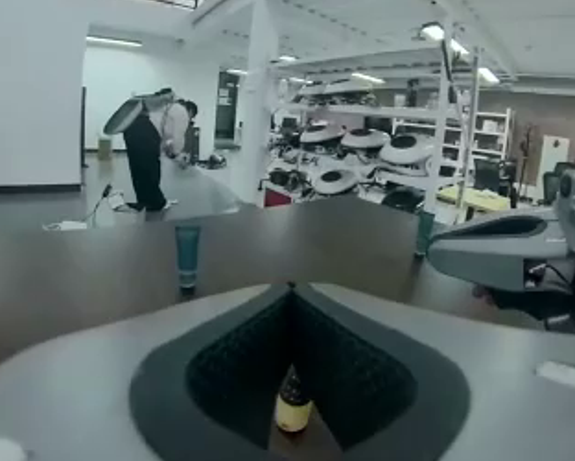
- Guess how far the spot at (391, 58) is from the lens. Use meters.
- The camera is 1.667 m from the spot at (391, 58).
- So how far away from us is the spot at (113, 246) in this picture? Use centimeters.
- Depth: 51.9 cm.
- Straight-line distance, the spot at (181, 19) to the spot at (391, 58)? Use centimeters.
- About 408.7 cm, straight-line.
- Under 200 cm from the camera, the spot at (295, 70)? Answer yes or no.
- No
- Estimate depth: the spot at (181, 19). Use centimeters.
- It's roughly 370.6 cm from the lens.
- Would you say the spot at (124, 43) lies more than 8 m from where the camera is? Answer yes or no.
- No
